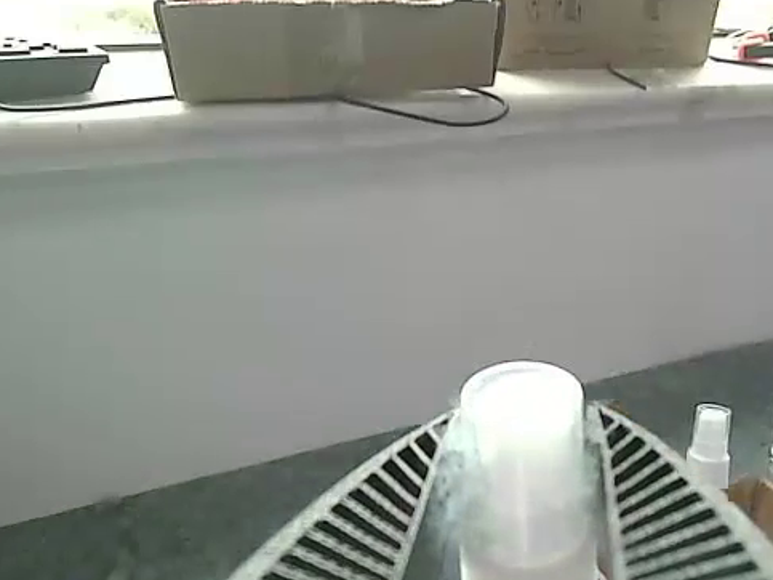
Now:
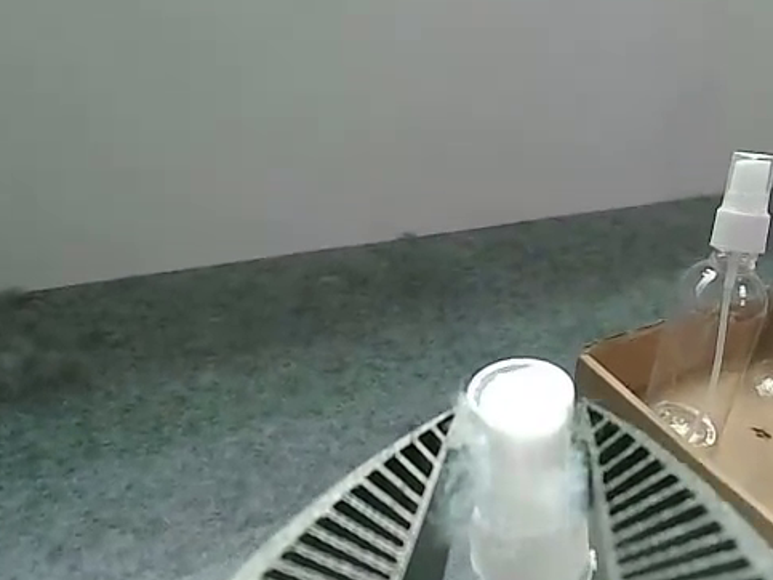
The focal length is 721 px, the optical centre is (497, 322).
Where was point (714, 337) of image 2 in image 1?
hidden
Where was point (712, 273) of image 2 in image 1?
hidden
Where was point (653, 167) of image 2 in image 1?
[649, 336]
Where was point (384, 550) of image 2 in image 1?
on the gripper
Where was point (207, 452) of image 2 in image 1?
out of view
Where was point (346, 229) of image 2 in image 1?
[381, 416]
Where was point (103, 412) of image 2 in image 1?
out of view
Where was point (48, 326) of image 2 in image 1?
[138, 534]
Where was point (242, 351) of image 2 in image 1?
hidden
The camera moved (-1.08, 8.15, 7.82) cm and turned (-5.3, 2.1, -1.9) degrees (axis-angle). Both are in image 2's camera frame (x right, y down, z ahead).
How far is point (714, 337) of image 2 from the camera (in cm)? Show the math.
Match in image 1: hidden, so can't triangulate
Estimated depth ≈ 33.0 cm
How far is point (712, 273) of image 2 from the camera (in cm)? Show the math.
Match in image 1: hidden, so can't triangulate
Estimated depth ≈ 31.8 cm
